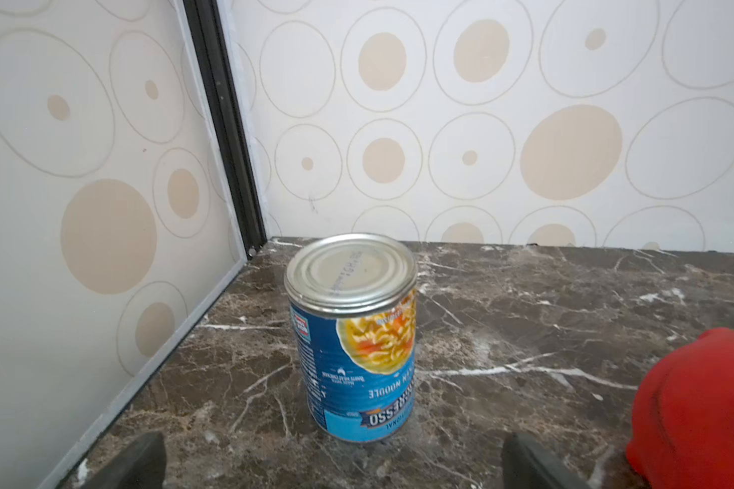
Distance from the fingertips to the blue-labelled tin can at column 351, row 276: 11.9 centimeters.
The lateral offset of the red piggy bank from the gripper fingertips is 15.0 centimeters right.
Depth-wise, along the approach, the red piggy bank lies in front of the fingers by 2.2 centimeters.
